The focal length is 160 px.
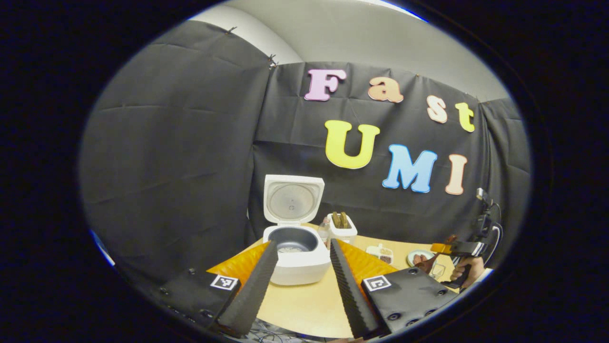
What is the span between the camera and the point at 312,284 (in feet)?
1.564

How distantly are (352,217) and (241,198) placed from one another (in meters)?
0.876

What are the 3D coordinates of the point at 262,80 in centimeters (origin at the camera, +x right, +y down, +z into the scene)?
(-39.4, -98.0, 112.4)

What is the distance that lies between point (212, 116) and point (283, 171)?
703 mm

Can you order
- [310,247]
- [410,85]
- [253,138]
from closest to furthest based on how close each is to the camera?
[310,247] → [410,85] → [253,138]

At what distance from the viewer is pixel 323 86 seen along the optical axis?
1.031 metres

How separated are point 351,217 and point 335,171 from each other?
41.4 centimetres

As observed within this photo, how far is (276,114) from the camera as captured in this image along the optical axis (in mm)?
1168

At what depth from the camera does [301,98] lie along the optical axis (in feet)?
3.591

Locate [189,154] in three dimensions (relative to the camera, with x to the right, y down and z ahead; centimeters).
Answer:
(-65.1, -12.5, 66.7)

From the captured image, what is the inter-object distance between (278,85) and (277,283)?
1583 mm

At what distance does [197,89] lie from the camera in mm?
584

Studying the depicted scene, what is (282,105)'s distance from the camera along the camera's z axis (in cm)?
115.1

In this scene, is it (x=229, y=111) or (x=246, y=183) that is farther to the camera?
(x=246, y=183)

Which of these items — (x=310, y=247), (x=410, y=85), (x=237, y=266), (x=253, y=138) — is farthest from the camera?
(x=253, y=138)

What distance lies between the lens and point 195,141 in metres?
0.691

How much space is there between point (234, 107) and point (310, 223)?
3.809ft

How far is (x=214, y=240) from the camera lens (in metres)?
0.861

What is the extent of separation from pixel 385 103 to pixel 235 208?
143.7cm

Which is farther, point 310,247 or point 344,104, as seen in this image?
point 344,104

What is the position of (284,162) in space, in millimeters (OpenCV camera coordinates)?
(-162, -97, 1160)

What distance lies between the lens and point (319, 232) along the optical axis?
0.725 meters

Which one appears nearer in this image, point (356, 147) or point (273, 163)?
point (356, 147)
